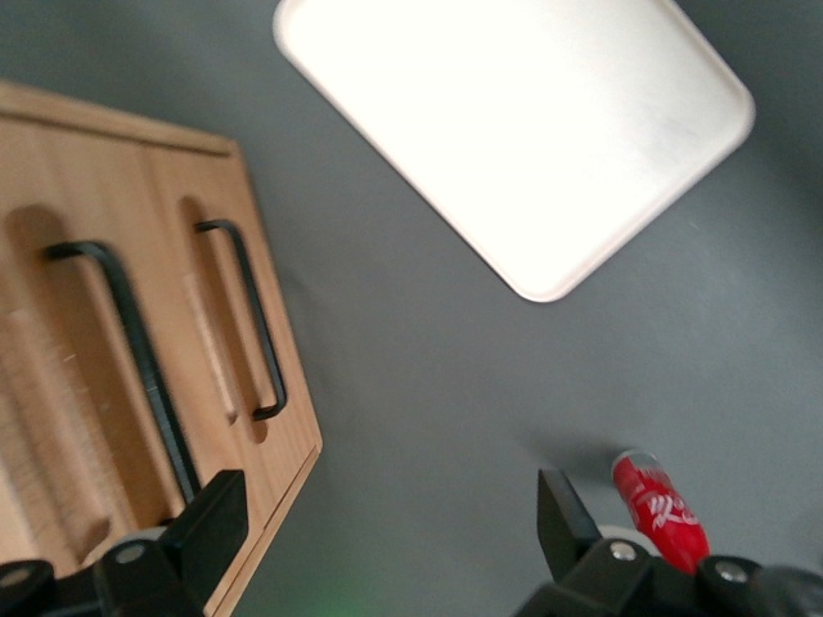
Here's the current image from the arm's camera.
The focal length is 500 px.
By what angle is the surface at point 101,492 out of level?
78°.
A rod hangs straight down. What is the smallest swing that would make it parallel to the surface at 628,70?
89°.
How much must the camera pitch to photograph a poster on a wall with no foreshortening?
75°.
